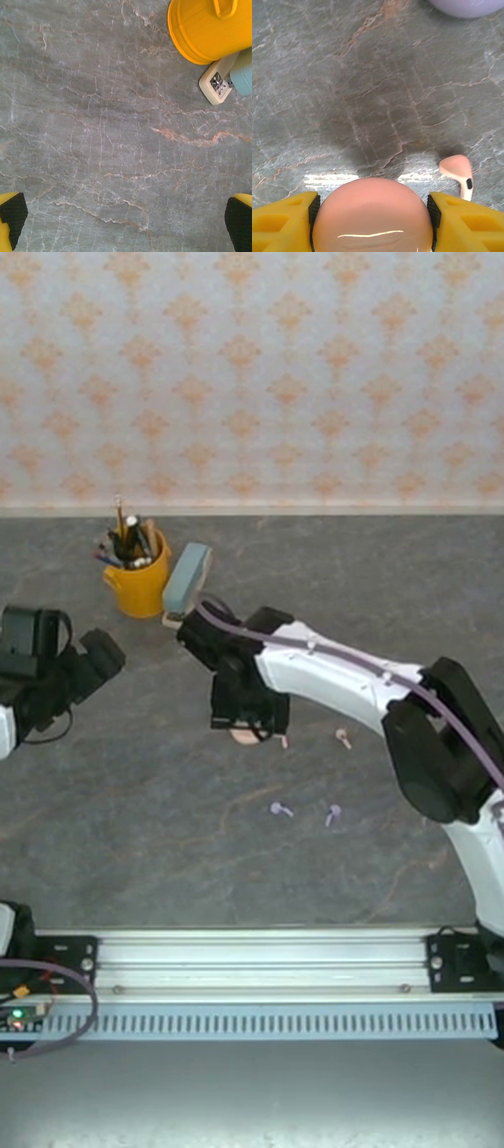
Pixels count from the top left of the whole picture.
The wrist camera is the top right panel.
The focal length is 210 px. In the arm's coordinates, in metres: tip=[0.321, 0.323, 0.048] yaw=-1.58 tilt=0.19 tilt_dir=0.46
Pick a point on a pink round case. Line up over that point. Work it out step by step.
Pink round case: pixel (372, 212)
Where the gripper would land: (375, 201)
Offset right in the picture ≈ 0.000 m
Offset up in the picture ≈ 0.010 m, ignoring height (the point only appears below the landing spot because of the viewpoint)
Picture right, in the arm's axes = (cos(yaw), sin(yaw)) = (cos(-1.58), sin(-1.58)) = (-0.009, -1.000)
Picture up, in the arm's axes = (-sin(yaw), cos(yaw)) = (1.000, -0.009)
Move = offset right × picture right + offset up × picture up = 0.000 × (-0.009, -1.000) + 0.010 × (1.000, -0.009) = (0.010, 0.000) m
Target = tip + move = (0.321, 0.323) + (0.010, 0.000) = (0.331, 0.323) m
Length of the move = √(0.010² + 0.000²) = 0.010 m
Already lined up (within 0.02 m)? 0.010 < 0.02, so yes
